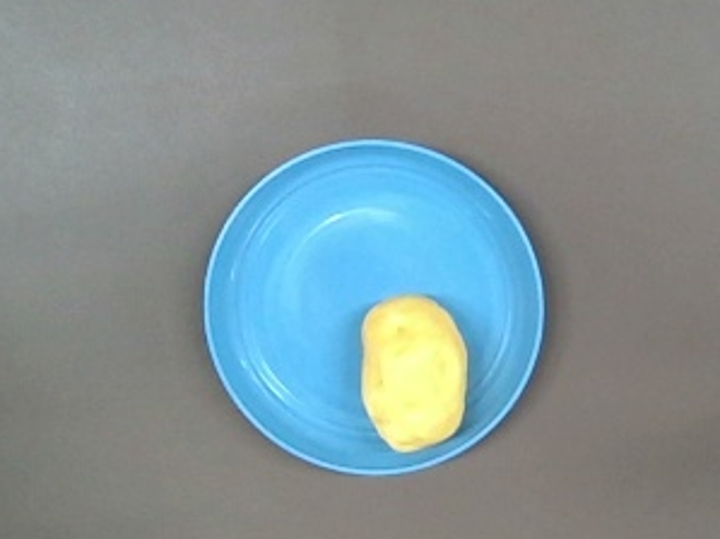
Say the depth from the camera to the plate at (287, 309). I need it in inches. The camera is 22 inches from the plate at (287, 309).
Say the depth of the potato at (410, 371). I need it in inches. The camera is 21 inches from the potato at (410, 371).
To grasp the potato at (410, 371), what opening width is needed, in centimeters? 6 centimeters wide.
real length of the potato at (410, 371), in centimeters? 9 centimeters or so.
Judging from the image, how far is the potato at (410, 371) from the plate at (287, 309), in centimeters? Approximately 9 centimeters.
